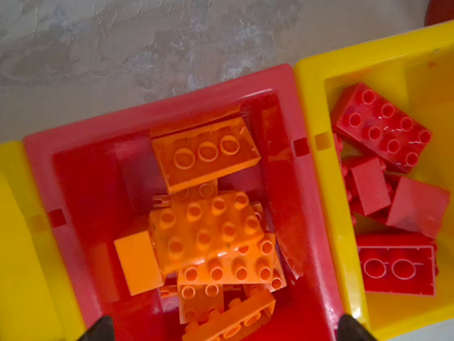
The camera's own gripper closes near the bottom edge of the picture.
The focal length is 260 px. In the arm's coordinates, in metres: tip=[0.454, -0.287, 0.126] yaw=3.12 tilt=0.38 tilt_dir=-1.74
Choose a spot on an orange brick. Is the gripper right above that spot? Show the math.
Orange brick: pixel (204, 228)
Spot straight below the gripper: (216, 258)
Gap right in the picture ≈ -0.007 m
Gap up in the picture ≈ 0.018 m
Picture right, in the arm's axes = (cos(yaw), sin(yaw)) = (cos(3.12), sin(3.12)) = (-1.000, 0.022)
Picture up, in the arm's axes = (-sin(yaw), cos(yaw)) = (-0.022, -1.000)
Move = gap right * picture right + gap up * picture up = -0.007 * (-1.000, 0.022) + 0.018 * (-0.022, -1.000) = (0.007, -0.018) m
Target = tip + move = (0.454, -0.287) + (0.007, -0.018) = (0.461, -0.305) m
Length of the move = sqrt(0.007^2 + (-0.018)^2) = 0.019 m
Lined up (within 0.02 m)? 0.019 < 0.02, so yes
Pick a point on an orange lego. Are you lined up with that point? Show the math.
Orange lego: pixel (201, 153)
Spot straight below the gripper: (216, 258)
Gap right in the picture ≈ -0.008 m
Gap up in the picture ≈ 0.059 m
Picture right, in the arm's axes = (cos(yaw), sin(yaw)) = (cos(3.12), sin(3.12)) = (-1.000, 0.022)
Picture up, in the arm's axes = (-sin(yaw), cos(yaw)) = (-0.022, -1.000)
Move = gap right * picture right + gap up * picture up = -0.008 * (-1.000, 0.022) + 0.059 * (-0.022, -1.000) = (0.007, -0.059) m
Target = tip + move = (0.454, -0.287) + (0.007, -0.059) = (0.461, -0.346) m
Length of the move = sqrt(0.007^2 + (-0.059)^2) = 0.059 m
Lined up (within 0.02 m)? 0.059 >= 0.02, so no
